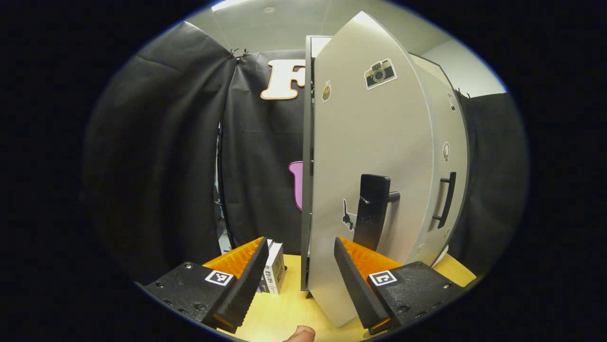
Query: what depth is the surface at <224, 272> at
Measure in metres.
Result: 0.071 m.
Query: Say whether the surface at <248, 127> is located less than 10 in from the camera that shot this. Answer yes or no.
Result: No.
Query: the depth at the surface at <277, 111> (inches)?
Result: 25.1 in.
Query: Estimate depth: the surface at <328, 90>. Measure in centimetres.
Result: 23.9 cm.
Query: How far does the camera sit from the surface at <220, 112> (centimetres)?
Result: 59.0 cm.
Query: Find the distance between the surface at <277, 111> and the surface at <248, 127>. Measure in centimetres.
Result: 16.0 cm.
